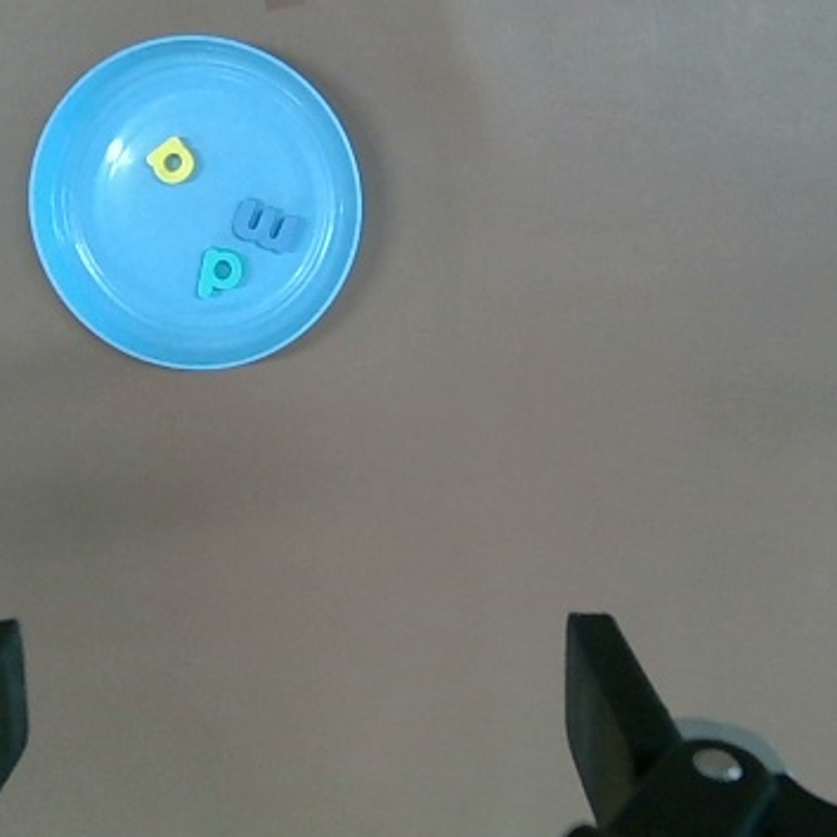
Along the direction of approach, how far does the blue plate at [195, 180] lie ahead of the tips? 41 centimeters
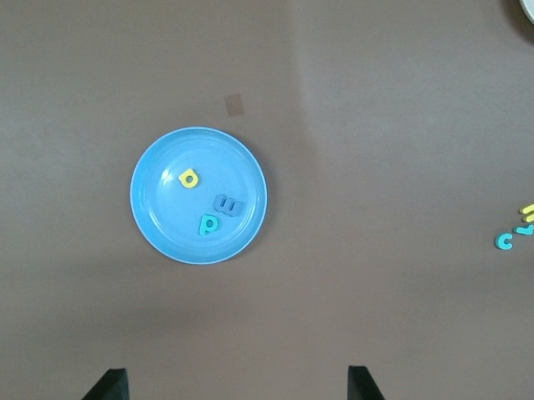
Along the direction of approach, how far does the blue plate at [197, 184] lie ahead of the tips? 40 centimeters
